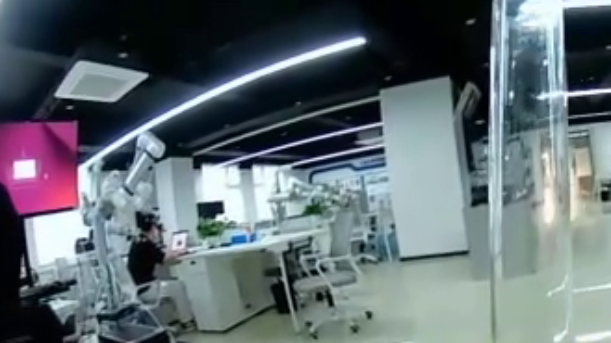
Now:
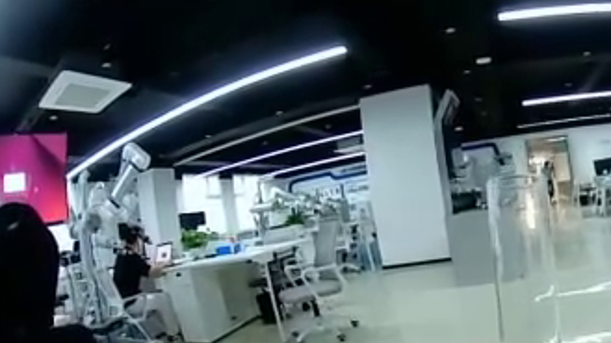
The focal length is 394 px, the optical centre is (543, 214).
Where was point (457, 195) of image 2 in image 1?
[477, 188]
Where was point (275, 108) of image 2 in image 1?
[295, 99]
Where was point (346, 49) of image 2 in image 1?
[364, 40]
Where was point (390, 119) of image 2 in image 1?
[410, 111]
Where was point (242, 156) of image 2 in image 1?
[262, 146]
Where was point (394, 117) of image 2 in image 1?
[414, 109]
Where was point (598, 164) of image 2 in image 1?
out of view
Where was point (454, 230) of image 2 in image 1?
[472, 223]
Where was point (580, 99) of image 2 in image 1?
[602, 93]
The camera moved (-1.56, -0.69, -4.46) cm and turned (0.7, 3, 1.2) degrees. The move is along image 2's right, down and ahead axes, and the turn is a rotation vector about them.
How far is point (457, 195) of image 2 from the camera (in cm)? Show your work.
Same point in image 1: (477, 188)
Lens distortion: small
Without the rotation = (477, 188) rotated by (-0.7, -3, -1.2) degrees = (455, 194)
Parallax in x = 455 - 457 = -2 px, too small to triangulate
Depth by eye ≈ 515.3 cm
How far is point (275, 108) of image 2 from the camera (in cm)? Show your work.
Same point in image 1: (295, 99)
Lens distortion: too large to triangulate
Depth by eye ≈ 448.5 cm
